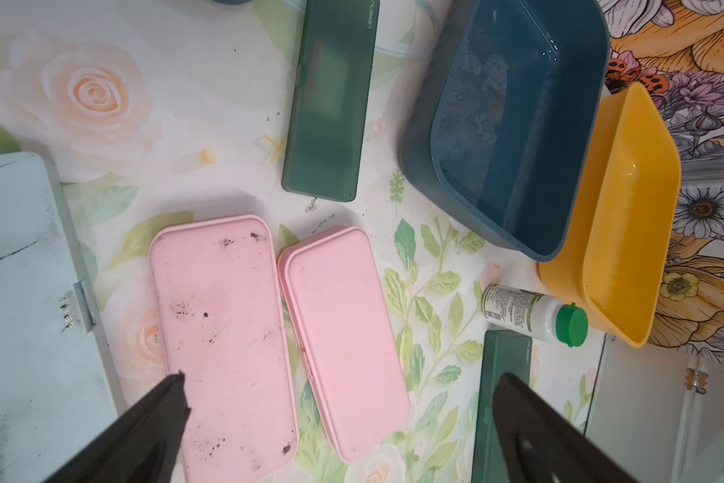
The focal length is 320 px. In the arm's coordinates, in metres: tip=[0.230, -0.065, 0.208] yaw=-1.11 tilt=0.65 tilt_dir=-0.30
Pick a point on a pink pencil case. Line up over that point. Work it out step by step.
Pink pencil case: at (213, 260)
Going straight down, the gripper lands at: (242, 281)
Error right in the image ≈ -0.021 m
Error up in the image ≈ 0.016 m
Image right, in the arm's axes = (cos(yaw), sin(yaw)) = (cos(-1.11), sin(-1.11)) = (0.445, -0.896)
Image up, in the arm's axes = (-sin(yaw), cos(yaw)) = (0.896, 0.445)
Move = error right × image right + error up × image up = -0.021 × (0.445, -0.896) + 0.016 × (0.896, 0.445) = (0.005, 0.026) m
Target = tip + move = (0.230, -0.065) + (0.005, 0.026) = (0.235, -0.039) m
Distance to move = √(0.005² + 0.026²) = 0.026 m
Lined up before the move (within 0.02 m)? 0.026 ≥ 0.02, so no
